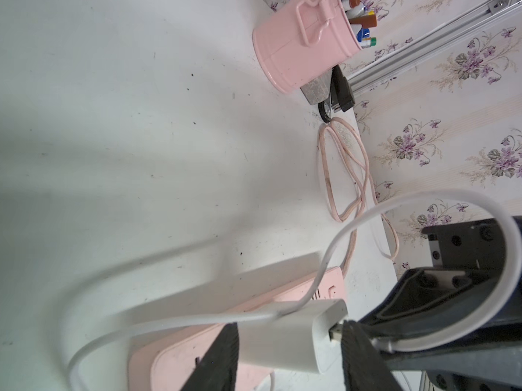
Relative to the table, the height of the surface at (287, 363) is 68mm.
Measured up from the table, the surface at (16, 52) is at 0mm.
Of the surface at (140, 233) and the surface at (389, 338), the surface at (389, 338) is higher.
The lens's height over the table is 158mm.
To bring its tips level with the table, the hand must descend 96mm.
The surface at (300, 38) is 61mm above the table.
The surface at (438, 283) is 139mm above the table.
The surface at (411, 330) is 128mm above the table.
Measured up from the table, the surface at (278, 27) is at 40mm.
